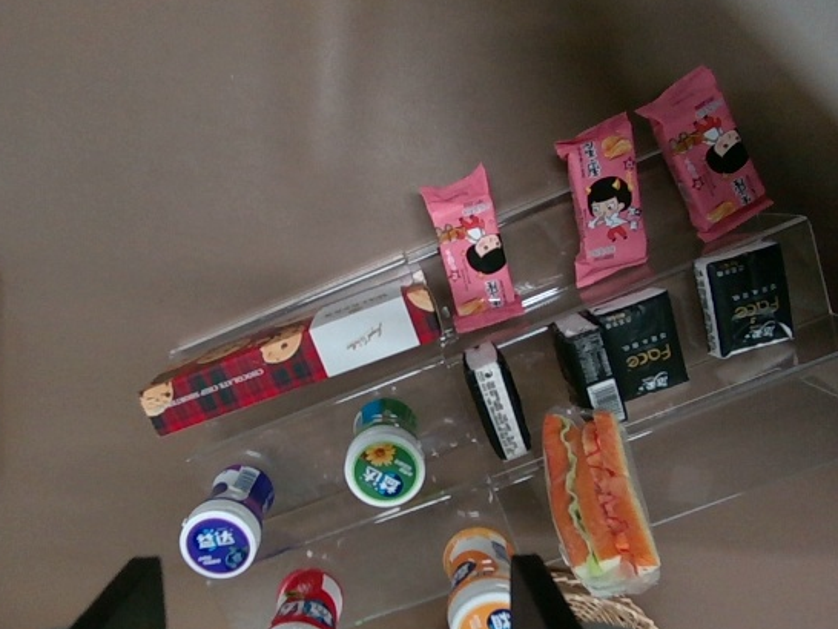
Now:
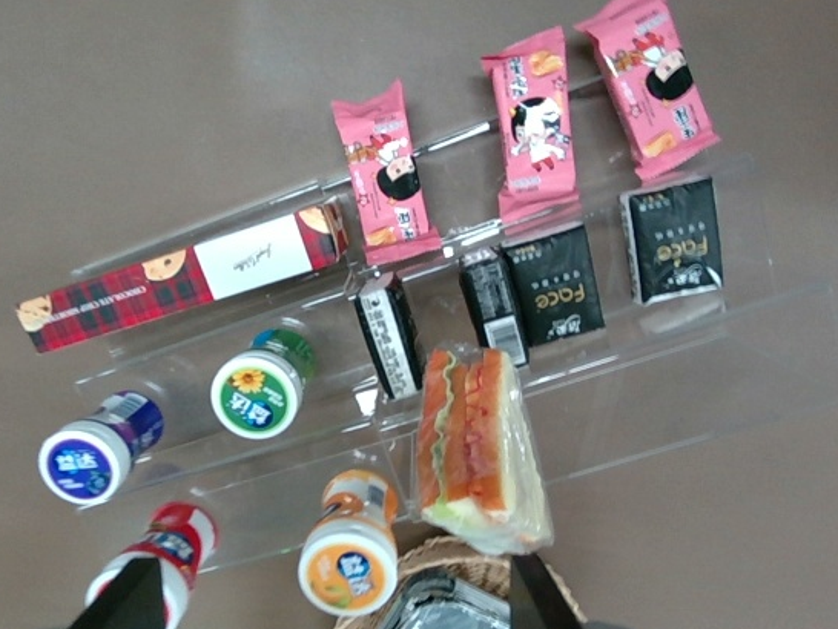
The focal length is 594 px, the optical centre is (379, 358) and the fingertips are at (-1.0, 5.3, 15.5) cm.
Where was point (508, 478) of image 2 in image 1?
[649, 535]
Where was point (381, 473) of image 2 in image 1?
[497, 529]
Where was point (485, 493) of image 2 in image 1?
[633, 550]
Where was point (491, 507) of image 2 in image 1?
[644, 563]
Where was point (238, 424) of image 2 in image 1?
[370, 494]
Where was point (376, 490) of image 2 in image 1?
[498, 545]
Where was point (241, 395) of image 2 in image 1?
[374, 468]
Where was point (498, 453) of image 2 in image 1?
[634, 511]
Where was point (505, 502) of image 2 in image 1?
[655, 558]
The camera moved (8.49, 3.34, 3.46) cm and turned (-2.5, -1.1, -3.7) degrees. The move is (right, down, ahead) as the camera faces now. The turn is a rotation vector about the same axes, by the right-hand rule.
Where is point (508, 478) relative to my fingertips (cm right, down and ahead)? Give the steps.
In image 1: (649, 535)
Lens distortion: small
With the camera's turn undone = (649, 535) rotated by (2.5, 1.1, 3.7) degrees = (648, 526)
Parallax in x = 648 - 508 = 140 px
Pixels from centre = 648 - 379 = 269 px
Depth = (focal length * move right - pixels from centre * move ahead) / parallax = (594 * 8.49 - 269 * 3.46) / 140 = (5043.06 - 930.74) / 140 = 4112.32 / 140 = 29.4 cm
Right of the camera = (x - centre x) * depth / focal length = (508 - 379) * 29.4 / 594 = 6.4 cm
Down from the camera = (y - centre y) * depth / focal length = (478 - 358) * 29.4 / 594 = 5.9 cm
From the fingertips = (right, down, depth) - fingertips = (6.4, 5.9, 29.4) - (-1.0, 5.3, 15.5) = (7.4, 0.6, 13.9) cm
Between the fingers? no
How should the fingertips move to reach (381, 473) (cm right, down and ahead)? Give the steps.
In image 1: (497, 529)
Lens distortion: small
With the camera's turn undone = (497, 529) rotated by (2.5, 1.1, 3.7) degrees = (497, 509)
Parallax in x = 497 - 381 = 116 px
Pixels from centre = 497 - 379 = 118 px
Depth = (focal length * move right - pixels from centre * move ahead) / parallax = (594 * 8.49 - 118 * 3.46) / 116 = (5043.06 - 408.28) / 116 = 4634.78 / 116 = 40.0 cm
Right of the camera = (x - centre x) * depth / focal length = (381 - 379) * 40.0 / 594 = 0.1 cm
Down from the camera = (y - centre y) * depth / focal length = (473 - 358) * 40.0 / 594 = 7.7 cm
From the fingertips = (right, down, depth) - fingertips = (0.1, 7.7, 40.0) - (-1.0, 5.3, 15.5) = (1.1, 2.4, 24.5) cm
Between the fingers? no
